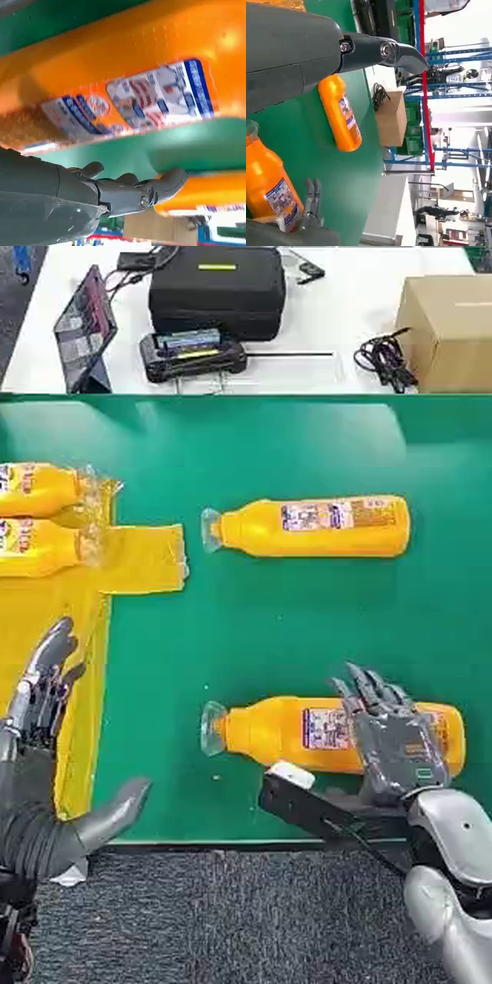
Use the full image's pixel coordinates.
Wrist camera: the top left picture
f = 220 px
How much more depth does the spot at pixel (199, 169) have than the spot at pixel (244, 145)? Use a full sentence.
Along the optical axis, the spot at pixel (199, 169) is offset behind the spot at pixel (244, 145) by 9.5 cm.
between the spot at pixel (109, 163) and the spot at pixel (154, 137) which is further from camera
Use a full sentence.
Of the spot at pixel (109, 163) and the spot at pixel (154, 137), the more remote from the camera is the spot at pixel (109, 163).
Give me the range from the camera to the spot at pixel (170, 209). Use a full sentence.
The spot at pixel (170, 209) is at a depth of 40.5 cm.
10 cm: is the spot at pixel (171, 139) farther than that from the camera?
Yes
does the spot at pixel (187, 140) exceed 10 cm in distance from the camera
Yes
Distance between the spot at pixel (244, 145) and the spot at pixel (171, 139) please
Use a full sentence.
distance from the spot at pixel (244, 145) to the spot at pixel (171, 139) is roughly 9.6 cm
